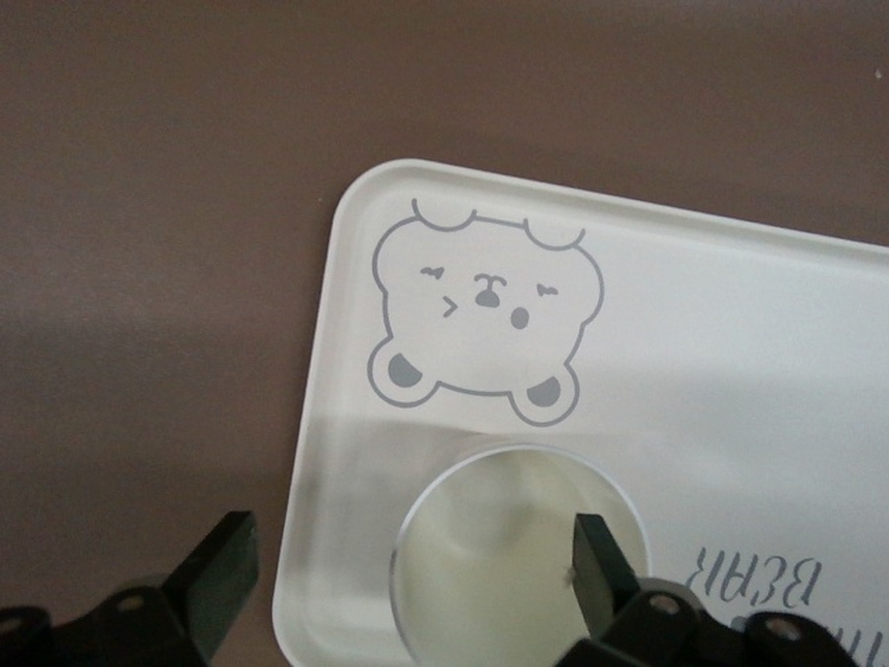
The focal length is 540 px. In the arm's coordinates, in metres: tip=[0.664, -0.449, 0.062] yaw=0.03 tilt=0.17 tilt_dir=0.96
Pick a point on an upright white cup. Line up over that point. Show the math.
Upright white cup: at (517, 549)
Spot straight below the gripper: (409, 491)
Error right in the image ≈ 0.047 m
Error up in the image ≈ -0.026 m
Image right, in the arm's axes = (cos(yaw), sin(yaw)) = (cos(0.03), sin(0.03)) = (1.000, 0.030)
Image up, in the arm's axes = (-sin(yaw), cos(yaw)) = (-0.030, 1.000)
Move = error right · image right + error up · image up = 0.047 · (1.000, 0.030) + (-0.026) · (-0.030, 1.000) = (0.048, -0.025) m
Goal = tip + move = (0.664, -0.449) + (0.048, -0.025) = (0.712, -0.474) m
Length of the move = √(0.048² + (-0.025)²) = 0.054 m
Lined up already (within 0.02 m)? 0.054 ≥ 0.02, so no
